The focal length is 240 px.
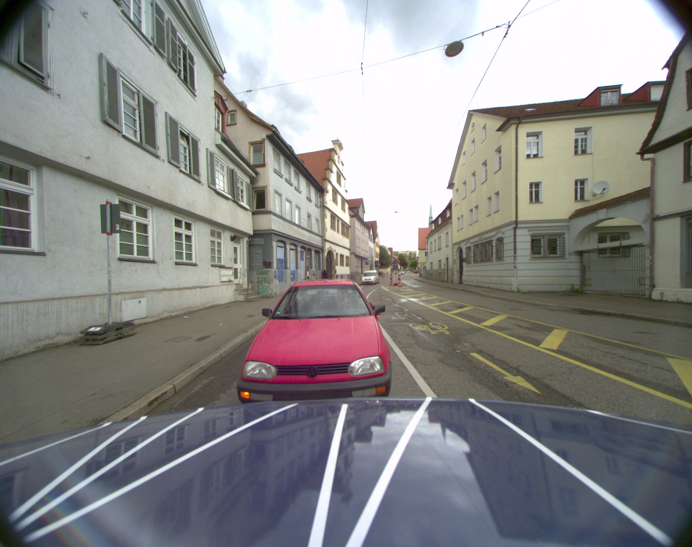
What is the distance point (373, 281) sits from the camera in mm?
29596

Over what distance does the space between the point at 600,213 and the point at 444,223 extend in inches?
723

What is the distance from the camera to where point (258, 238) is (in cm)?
1431

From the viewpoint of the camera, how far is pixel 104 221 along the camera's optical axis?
16.9ft

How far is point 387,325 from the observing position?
7307mm

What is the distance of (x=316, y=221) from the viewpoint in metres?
22.3

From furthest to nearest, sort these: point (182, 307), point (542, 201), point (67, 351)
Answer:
1. point (542, 201)
2. point (182, 307)
3. point (67, 351)

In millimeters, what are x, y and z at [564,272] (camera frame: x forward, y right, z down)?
(15204, 13567, -249)

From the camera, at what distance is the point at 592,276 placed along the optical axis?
49.2 ft

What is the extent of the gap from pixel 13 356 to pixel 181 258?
4890mm

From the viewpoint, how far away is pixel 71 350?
4.95 m

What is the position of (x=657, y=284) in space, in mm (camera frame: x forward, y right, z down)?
(10415, 13291, 364)

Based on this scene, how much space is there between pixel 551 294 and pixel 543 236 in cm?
367

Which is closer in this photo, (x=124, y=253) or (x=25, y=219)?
(x=25, y=219)

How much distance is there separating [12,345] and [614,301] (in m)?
19.2

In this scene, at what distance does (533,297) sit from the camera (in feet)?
45.0

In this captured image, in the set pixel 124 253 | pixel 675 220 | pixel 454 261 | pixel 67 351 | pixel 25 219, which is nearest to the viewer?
pixel 25 219

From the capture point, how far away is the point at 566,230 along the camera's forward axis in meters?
15.1

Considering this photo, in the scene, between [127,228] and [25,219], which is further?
[127,228]

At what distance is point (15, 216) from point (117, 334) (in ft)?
9.03

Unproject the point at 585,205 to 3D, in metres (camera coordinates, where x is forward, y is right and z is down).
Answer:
(14.79, 14.52, -4.28)

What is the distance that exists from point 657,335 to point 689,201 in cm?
768

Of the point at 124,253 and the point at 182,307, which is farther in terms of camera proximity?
the point at 182,307
